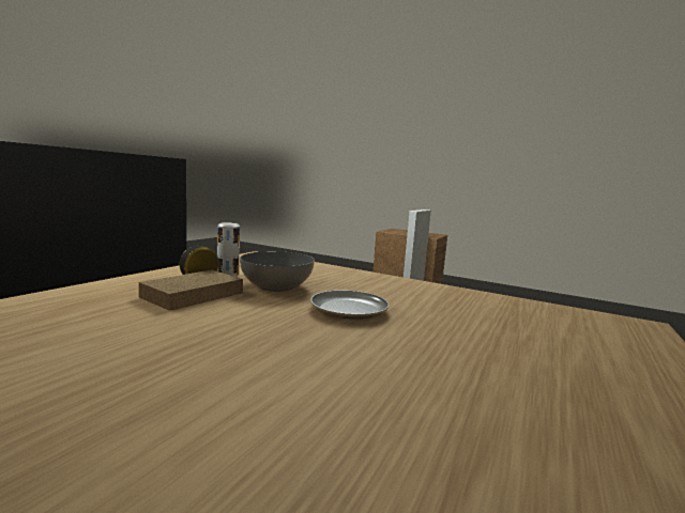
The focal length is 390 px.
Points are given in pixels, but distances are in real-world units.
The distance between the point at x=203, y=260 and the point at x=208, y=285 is 0.15 m.
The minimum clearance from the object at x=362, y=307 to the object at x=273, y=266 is 0.07 m.
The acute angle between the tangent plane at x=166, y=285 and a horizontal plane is 1°.
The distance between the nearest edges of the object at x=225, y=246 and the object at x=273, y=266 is 0.04 m.
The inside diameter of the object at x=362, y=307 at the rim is 0.15 m.
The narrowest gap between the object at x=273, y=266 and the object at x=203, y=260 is 0.06 m.
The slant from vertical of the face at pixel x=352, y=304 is 88°.
